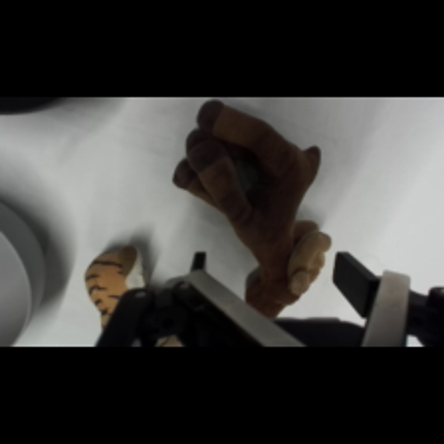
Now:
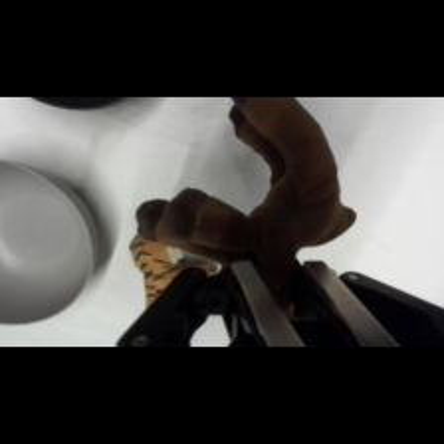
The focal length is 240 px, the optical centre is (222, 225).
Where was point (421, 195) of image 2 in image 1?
[430, 210]
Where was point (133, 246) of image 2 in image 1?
[87, 278]
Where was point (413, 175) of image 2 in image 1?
[422, 187]
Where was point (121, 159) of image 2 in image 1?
[74, 171]
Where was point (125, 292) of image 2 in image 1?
[87, 324]
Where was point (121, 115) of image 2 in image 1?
[71, 118]
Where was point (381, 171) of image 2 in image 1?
[385, 183]
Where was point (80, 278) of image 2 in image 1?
[26, 313]
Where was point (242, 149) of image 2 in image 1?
hidden
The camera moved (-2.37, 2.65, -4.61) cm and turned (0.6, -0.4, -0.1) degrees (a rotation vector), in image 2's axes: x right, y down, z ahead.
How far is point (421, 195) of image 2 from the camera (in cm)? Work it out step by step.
Match in image 1: (430, 210)
Lens distortion: small
Without the rotation = (430, 210) rotated by (-0.6, 0.4, 0.1) degrees = (433, 213)
Disparity in y = 213 - 195 = 18 px
Pixels from centre = 213 - 225 = -12 px
Depth = (focal length * move down - pixels from centre * move ahead) / disparity = (240 * 2.65 - (-12) * (-4.61)) / 18 = (636 - 55.32) / 18 = 580.68 / 18 = 32.3 cm
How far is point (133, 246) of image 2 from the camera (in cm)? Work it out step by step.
Match in image 1: (87, 278)
Lens distortion: small
Without the rotation = (87, 278) rotated by (-0.6, 0.4, 0.1) degrees = (89, 280)
Disparity in x = 89 - 133 = -44 px
Pixels from centre = 89 - 222 = -133 px
Depth = (focal length * move right - pixels from centre * move ahead) / disparity = (240 * (-2.37) - (-133) * (-4.61)) / (-44) = (-568.8 - 613.13) / (-44) = -1181.93 / (-44) = 26.9 cm
